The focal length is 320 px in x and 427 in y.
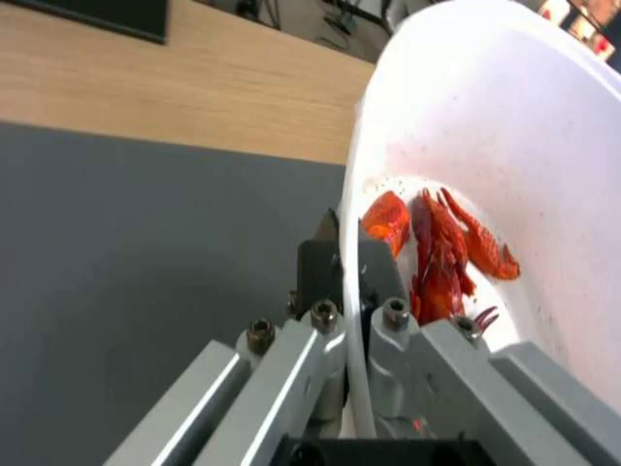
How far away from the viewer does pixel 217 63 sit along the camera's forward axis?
49.8 cm

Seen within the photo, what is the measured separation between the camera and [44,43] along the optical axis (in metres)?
0.375

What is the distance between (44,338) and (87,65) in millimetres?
268

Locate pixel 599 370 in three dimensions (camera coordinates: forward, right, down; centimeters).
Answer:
(19.5, 18.1, 6.5)

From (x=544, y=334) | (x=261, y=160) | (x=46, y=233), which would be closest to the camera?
(x=544, y=334)

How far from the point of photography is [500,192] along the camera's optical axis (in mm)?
228

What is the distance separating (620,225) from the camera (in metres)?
0.190

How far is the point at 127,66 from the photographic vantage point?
0.415m

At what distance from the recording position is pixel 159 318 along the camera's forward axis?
290 millimetres

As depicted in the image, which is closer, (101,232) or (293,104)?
(101,232)

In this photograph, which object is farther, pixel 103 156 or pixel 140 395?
pixel 103 156

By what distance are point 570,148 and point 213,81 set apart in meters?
0.439

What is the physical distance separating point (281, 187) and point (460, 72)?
0.276 metres

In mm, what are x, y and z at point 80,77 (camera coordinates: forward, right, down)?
(374, -276, -139)

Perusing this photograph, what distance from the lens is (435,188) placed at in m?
0.232

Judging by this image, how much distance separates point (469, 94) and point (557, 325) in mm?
133

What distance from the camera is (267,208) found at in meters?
0.406

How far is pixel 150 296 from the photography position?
29.4cm

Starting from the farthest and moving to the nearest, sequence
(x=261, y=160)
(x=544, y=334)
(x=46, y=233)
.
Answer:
(x=261, y=160)
(x=46, y=233)
(x=544, y=334)

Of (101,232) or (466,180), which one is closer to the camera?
(466,180)

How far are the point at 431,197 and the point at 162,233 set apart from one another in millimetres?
264

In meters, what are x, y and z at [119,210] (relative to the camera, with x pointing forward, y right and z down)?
(0.319, -0.195, -0.017)

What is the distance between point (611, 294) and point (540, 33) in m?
0.128
